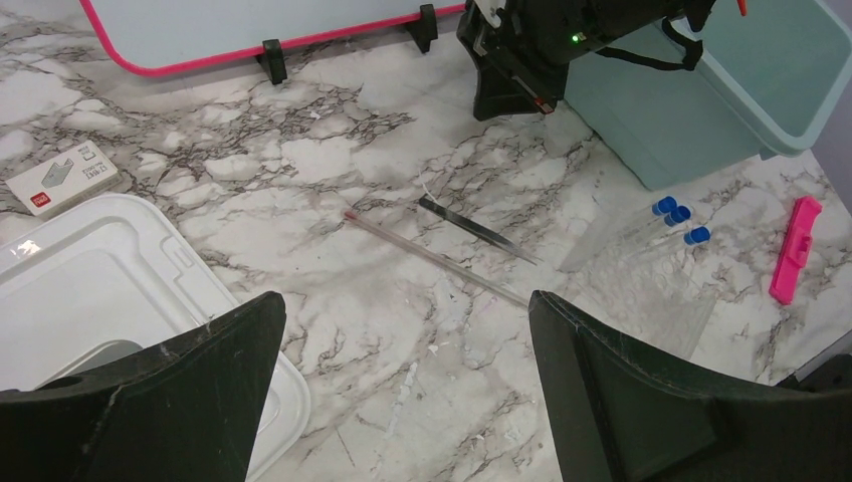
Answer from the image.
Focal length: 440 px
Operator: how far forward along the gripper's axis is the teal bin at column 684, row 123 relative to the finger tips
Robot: Projected onto the approach axis, the distance from the fingertips to the teal bin comes to 9.7 inches.
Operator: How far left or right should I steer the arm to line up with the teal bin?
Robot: The lateral shift required before the jaws line up with the teal bin is 9.2 inches right.
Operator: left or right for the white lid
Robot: To line up with the white lid, the gripper must shift left.
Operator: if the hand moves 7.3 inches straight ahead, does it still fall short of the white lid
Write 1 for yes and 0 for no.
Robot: 0
